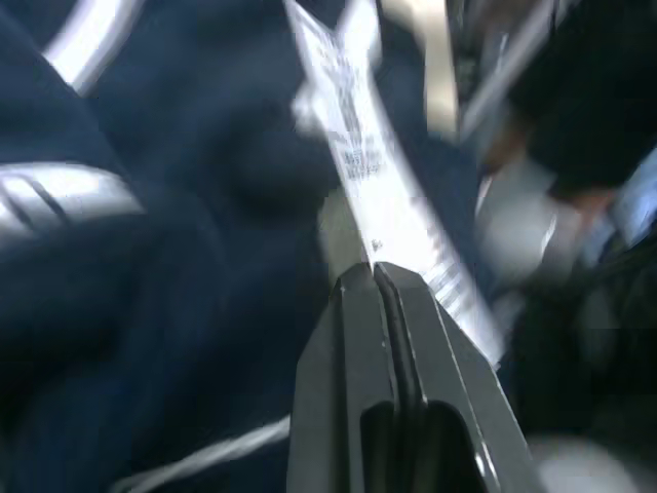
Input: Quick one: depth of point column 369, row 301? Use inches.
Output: 2.8 in
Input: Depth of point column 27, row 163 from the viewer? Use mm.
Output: 90 mm
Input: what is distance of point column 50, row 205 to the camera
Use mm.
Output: 86 mm
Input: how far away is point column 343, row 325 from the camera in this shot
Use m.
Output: 0.065 m
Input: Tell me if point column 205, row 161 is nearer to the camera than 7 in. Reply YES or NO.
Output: YES
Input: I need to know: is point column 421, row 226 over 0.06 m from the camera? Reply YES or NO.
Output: YES
